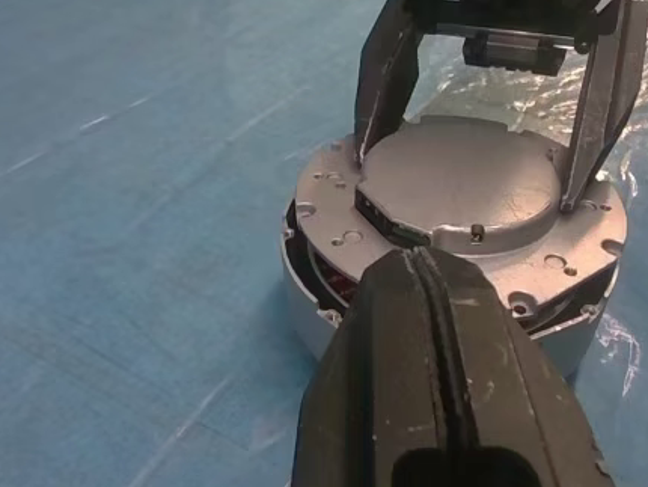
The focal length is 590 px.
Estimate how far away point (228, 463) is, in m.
0.158
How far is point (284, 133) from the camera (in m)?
0.282
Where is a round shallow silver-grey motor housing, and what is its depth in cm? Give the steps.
Location: (467, 187)
Edges: (283, 227), (618, 255)
Apparent size = √((618 − 283)² + (255 − 227)²) = 336 px
Actual size ≈ 9.3 cm
Depth = focal length × actual size ÷ apparent size = 590 × 9.3 ÷ 336 = 16.3 cm
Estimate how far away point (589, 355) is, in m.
0.183
